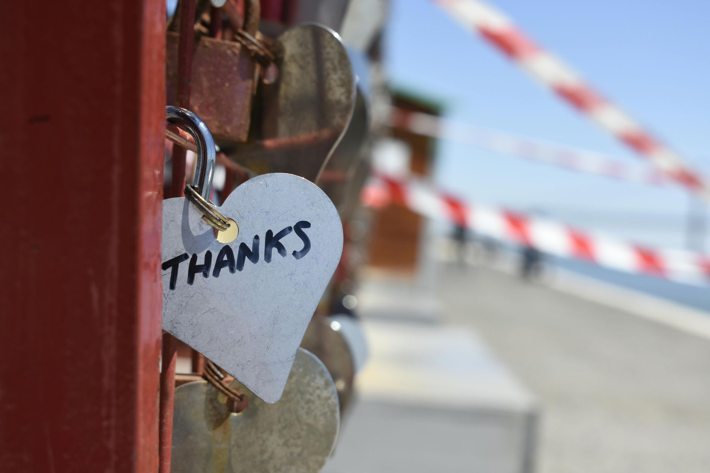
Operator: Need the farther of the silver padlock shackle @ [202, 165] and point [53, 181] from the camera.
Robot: silver padlock shackle @ [202, 165]
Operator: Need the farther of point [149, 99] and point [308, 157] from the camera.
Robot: point [308, 157]
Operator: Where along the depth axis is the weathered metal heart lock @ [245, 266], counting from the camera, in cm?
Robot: 28.5
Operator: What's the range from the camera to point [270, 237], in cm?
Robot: 28.7
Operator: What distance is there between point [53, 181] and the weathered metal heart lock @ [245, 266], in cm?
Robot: 7.0
